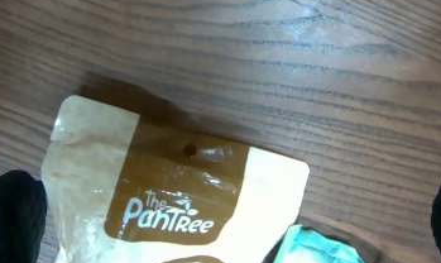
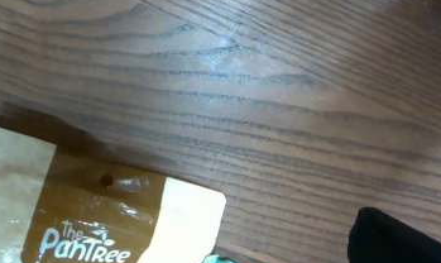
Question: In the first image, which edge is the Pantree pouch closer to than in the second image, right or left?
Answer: Right.

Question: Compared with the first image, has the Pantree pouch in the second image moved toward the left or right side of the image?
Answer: Left.

